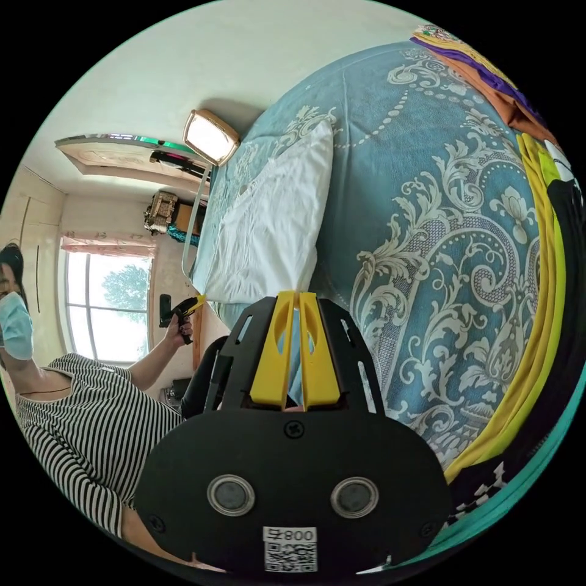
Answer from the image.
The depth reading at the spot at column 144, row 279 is two hundred seventy-one centimetres.
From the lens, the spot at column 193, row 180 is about one hundred seventy-three centimetres away.
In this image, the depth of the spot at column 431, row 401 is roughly thirteen centimetres.
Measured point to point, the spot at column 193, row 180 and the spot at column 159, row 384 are four hundred forty centimetres apart.
